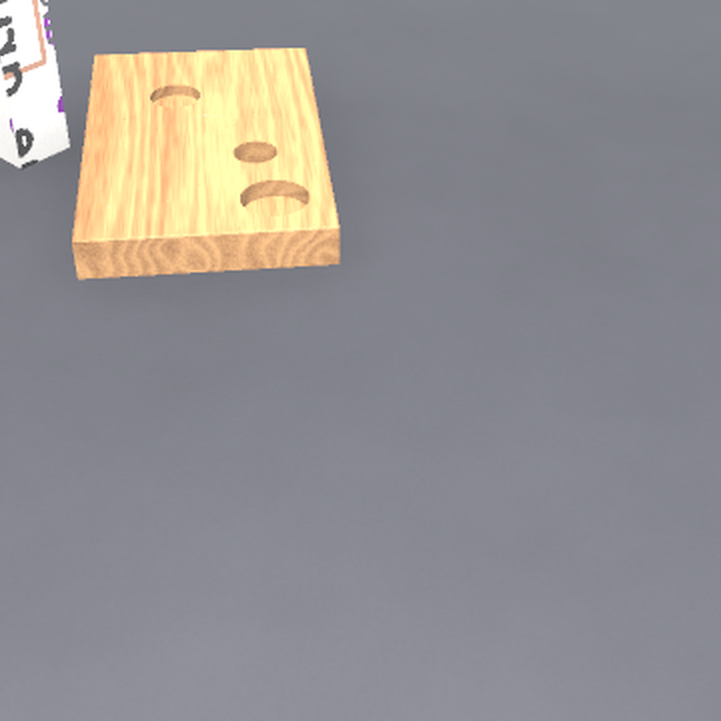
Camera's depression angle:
39 degrees
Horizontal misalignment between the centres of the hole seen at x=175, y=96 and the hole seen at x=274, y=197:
60 millimetres
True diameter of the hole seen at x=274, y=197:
16 millimetres
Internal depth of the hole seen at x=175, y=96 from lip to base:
3 millimetres
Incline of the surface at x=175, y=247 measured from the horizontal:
89 degrees
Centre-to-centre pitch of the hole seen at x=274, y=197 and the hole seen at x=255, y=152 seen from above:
23 millimetres
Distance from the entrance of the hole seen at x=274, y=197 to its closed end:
5 millimetres
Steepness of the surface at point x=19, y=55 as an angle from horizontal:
90 degrees
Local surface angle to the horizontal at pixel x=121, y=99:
0 degrees
